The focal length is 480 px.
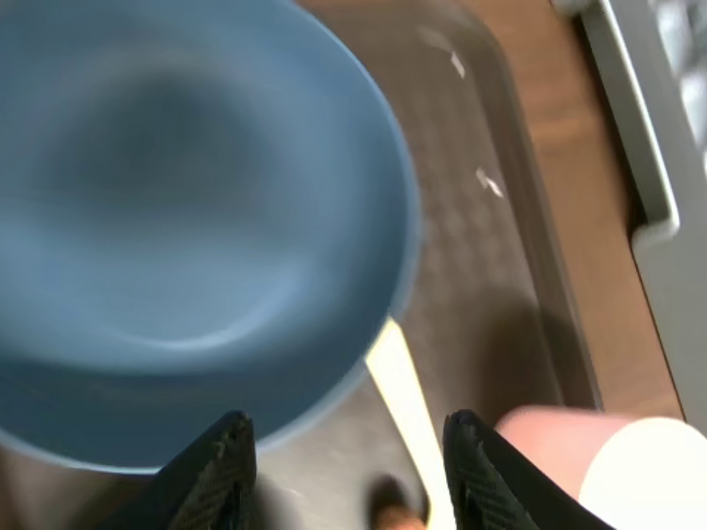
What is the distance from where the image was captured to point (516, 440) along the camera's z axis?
242 millimetres

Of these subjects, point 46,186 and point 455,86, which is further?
point 455,86

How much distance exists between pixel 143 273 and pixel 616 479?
0.221 meters

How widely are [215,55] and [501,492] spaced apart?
0.229 metres

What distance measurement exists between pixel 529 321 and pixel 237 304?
0.164m

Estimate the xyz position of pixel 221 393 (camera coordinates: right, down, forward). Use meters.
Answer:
(-0.059, 0.058, 0.213)

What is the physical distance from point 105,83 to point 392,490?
9.72 inches

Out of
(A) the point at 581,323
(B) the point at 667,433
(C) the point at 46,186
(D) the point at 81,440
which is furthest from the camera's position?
(A) the point at 581,323

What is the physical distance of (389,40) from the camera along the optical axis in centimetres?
27.1

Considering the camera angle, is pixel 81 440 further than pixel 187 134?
No

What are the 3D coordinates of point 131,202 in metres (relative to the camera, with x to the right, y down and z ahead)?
(-0.105, -0.030, 0.225)

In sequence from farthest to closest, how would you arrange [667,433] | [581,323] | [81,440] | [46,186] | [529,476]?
[581,323] > [46,186] > [667,433] > [81,440] > [529,476]

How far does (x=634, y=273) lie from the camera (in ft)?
0.995

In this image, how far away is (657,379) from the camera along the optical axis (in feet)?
0.985

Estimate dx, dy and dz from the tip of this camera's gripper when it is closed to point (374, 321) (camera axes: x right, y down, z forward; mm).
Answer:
(11, -11, 102)

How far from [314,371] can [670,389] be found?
24.1 cm

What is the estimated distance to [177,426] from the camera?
7.59 inches

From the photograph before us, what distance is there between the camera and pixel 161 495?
61mm

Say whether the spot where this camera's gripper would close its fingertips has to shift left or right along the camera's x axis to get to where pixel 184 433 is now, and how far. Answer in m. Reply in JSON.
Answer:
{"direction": "left", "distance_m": 0.065}

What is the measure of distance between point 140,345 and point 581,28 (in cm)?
32.6

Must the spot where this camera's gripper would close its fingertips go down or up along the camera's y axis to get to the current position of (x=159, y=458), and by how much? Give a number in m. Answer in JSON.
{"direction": "down", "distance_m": 0.038}

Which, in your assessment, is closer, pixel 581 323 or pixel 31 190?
pixel 31 190

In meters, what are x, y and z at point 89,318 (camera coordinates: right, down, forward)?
(-0.119, 0.024, 0.213)

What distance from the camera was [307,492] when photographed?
0.232 metres

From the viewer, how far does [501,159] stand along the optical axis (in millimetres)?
282

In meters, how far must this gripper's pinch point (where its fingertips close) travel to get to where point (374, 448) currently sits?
0.161

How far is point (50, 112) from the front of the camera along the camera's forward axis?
217 millimetres
